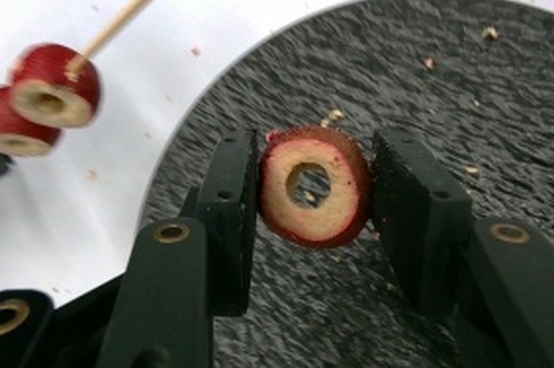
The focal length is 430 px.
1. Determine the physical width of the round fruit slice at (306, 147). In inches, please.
0.9
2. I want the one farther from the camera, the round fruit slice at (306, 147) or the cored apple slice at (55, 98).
cored apple slice
